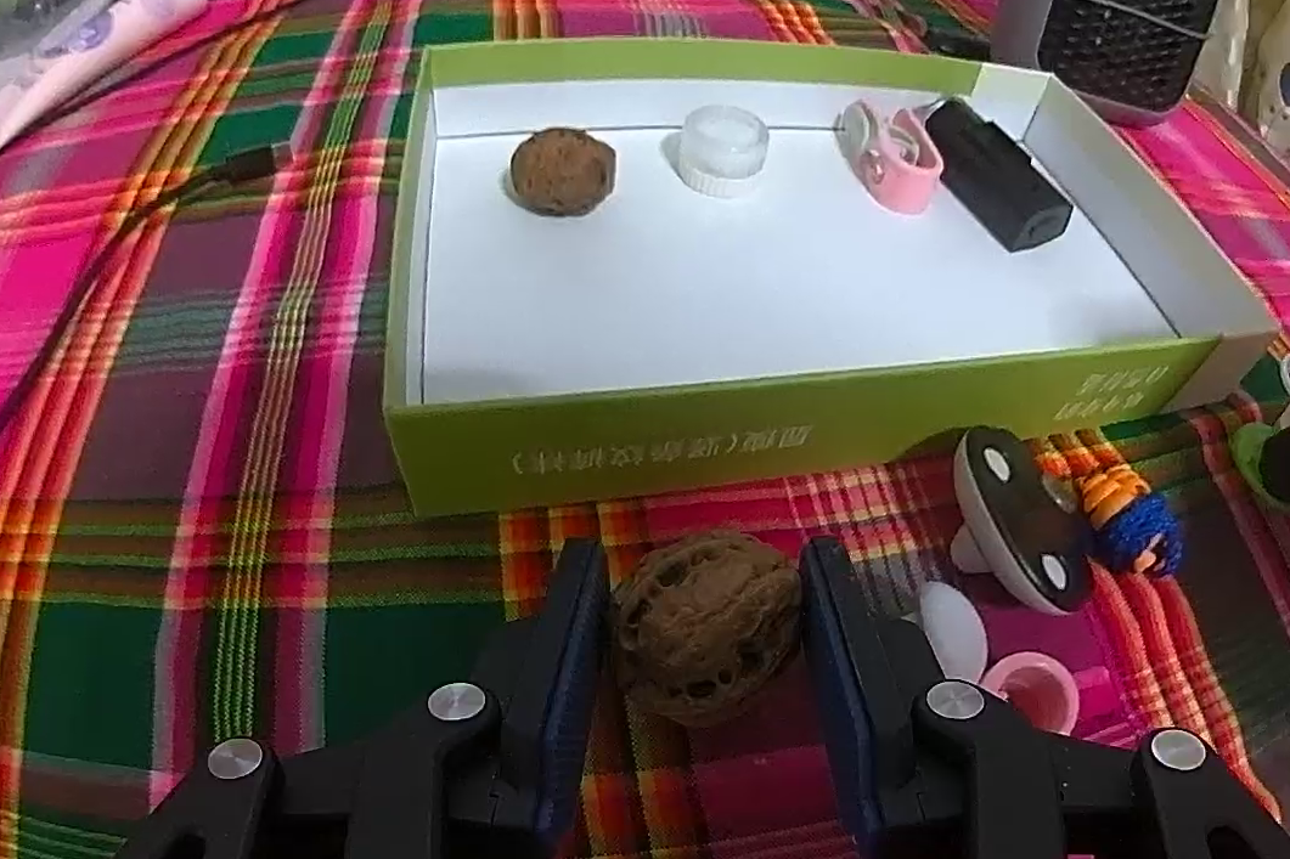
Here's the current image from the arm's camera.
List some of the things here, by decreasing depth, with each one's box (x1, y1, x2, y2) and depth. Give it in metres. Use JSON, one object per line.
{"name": "black power adapter", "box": [926, 97, 1072, 253], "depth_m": 0.237}
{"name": "green white box", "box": [383, 39, 1278, 516], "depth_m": 0.188}
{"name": "orange blue braided toy", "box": [1076, 464, 1184, 576], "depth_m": 0.150}
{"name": "pink plastic cup", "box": [981, 651, 1080, 735], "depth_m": 0.124}

